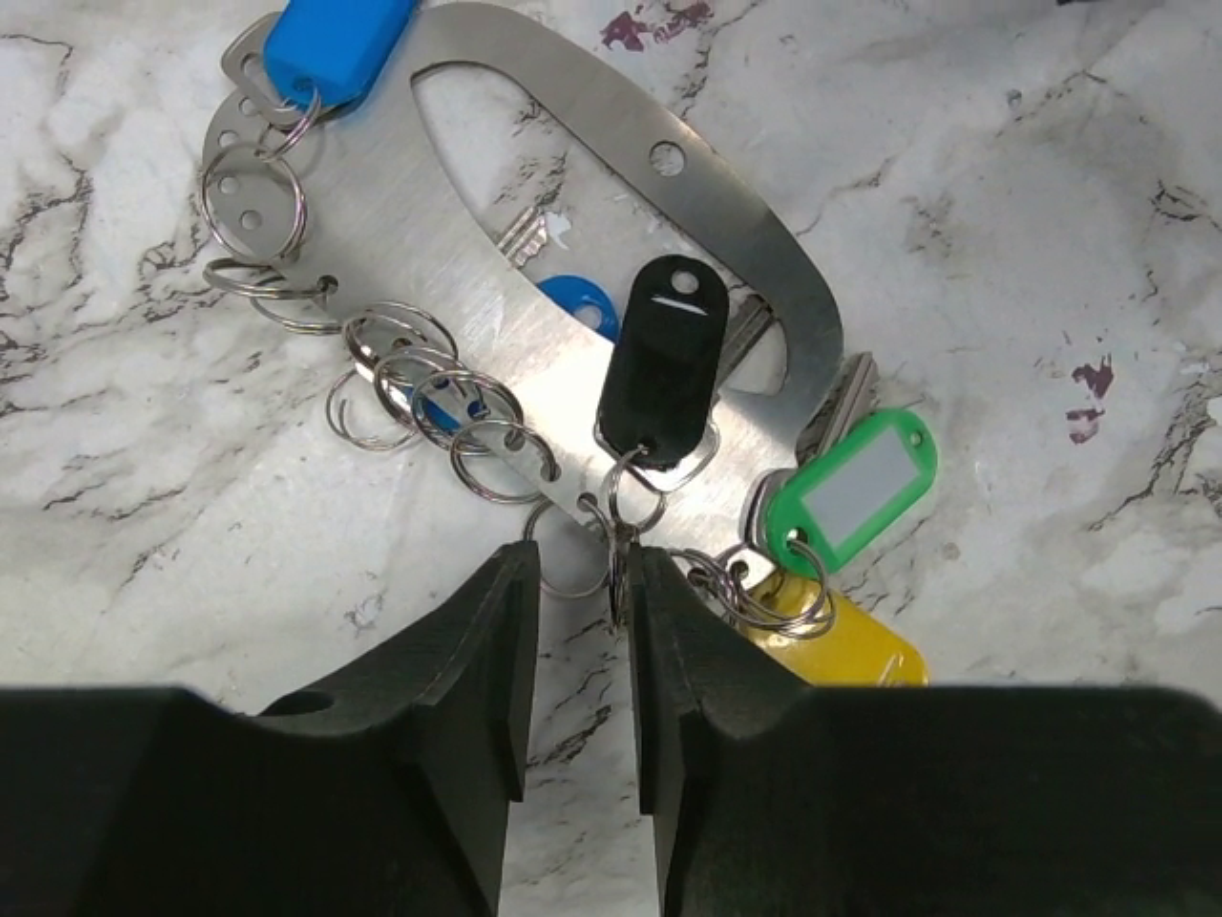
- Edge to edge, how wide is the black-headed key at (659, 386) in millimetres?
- 22 mm.
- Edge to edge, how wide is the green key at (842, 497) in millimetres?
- 22 mm.
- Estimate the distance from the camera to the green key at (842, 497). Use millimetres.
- 163 mm.
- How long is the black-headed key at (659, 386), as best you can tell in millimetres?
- 47 mm.
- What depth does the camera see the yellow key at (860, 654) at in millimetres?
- 167 mm.
